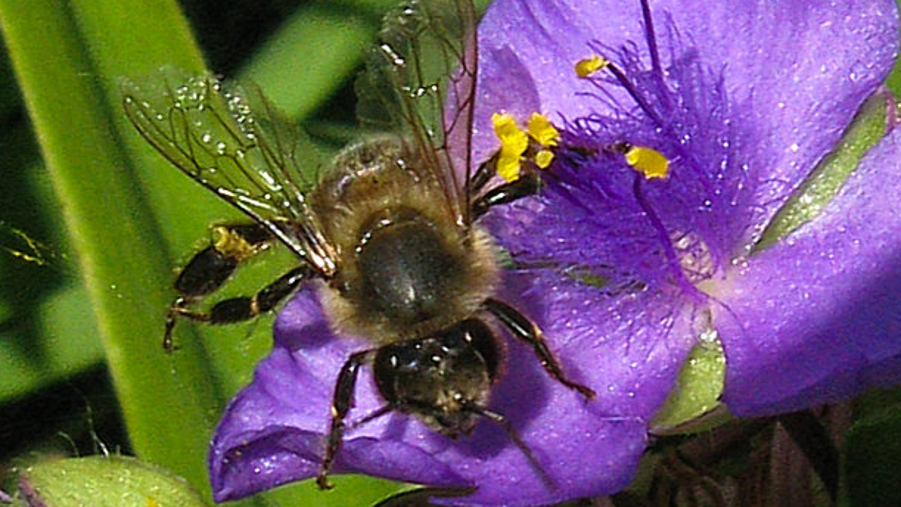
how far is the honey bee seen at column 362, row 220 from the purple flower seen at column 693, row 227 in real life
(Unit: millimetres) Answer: Roughly 13 millimetres in a straight line.
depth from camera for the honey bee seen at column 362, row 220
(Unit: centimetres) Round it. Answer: Approximately 9 centimetres.
